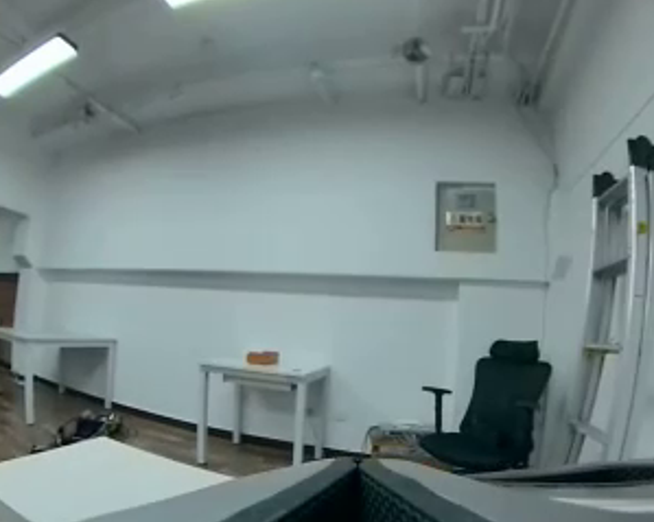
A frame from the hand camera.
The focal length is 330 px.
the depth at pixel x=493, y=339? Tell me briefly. Looking through the camera, pixel x=493, y=339 is about 2.11 m away.
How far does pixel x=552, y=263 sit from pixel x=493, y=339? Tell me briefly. The 3D distance between pixel x=493, y=339 and pixel x=552, y=263 comes to 0.69 m.
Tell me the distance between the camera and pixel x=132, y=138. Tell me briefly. The picture puts pixel x=132, y=138 at a depth of 3.35 m.
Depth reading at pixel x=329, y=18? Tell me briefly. The camera sees pixel x=329, y=18 at a depth of 2.20 m.
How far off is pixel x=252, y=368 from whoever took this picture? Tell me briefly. In camera coordinates, pixel x=252, y=368 has a depth of 2.07 m.
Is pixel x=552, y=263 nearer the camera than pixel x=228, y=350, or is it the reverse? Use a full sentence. Between pixel x=552, y=263 and pixel x=228, y=350, the one that comes first in depth is pixel x=552, y=263.
